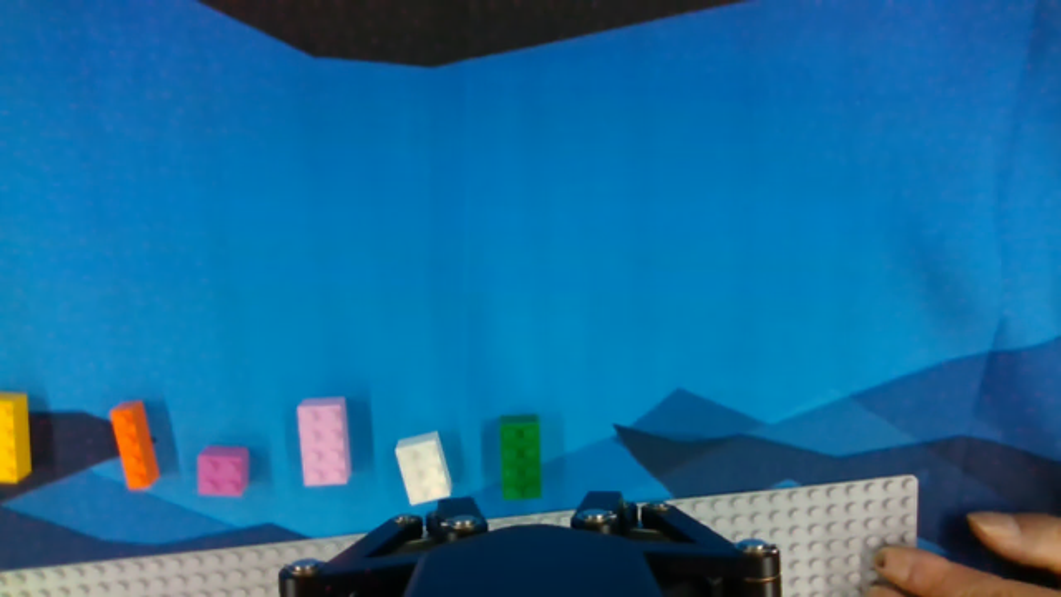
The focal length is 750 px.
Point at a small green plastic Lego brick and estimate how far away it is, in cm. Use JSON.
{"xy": [521, 430], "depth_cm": 29.3}
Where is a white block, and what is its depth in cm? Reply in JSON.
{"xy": [421, 458], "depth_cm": 29.3}
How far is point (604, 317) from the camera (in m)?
0.29
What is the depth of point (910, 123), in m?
0.28
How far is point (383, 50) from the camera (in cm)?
27.1
